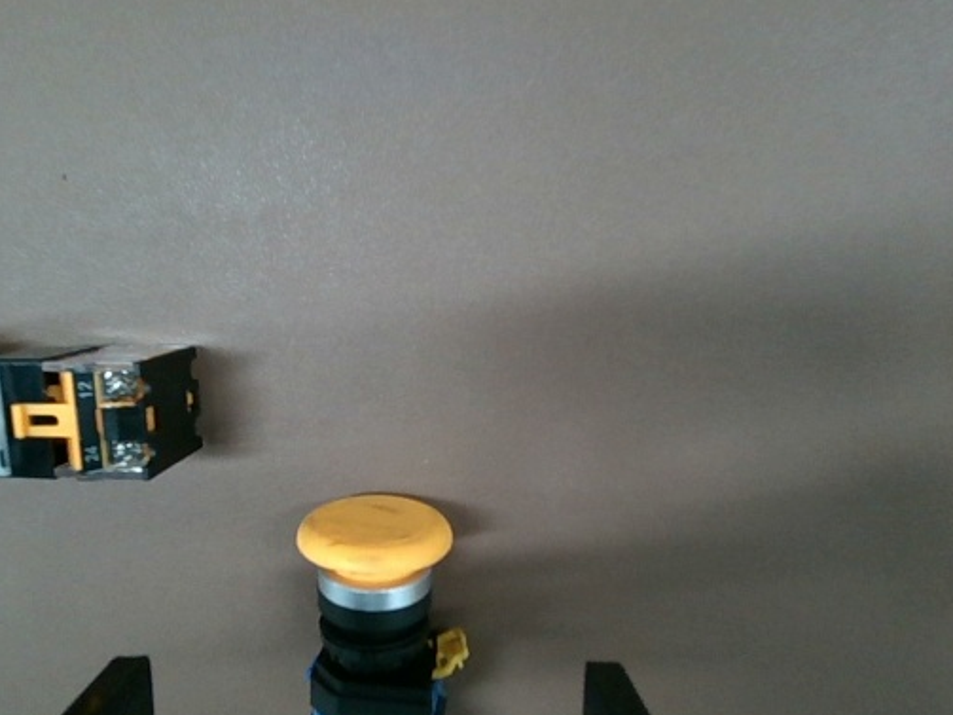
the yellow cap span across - 4 centimetres
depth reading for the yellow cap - 18 centimetres
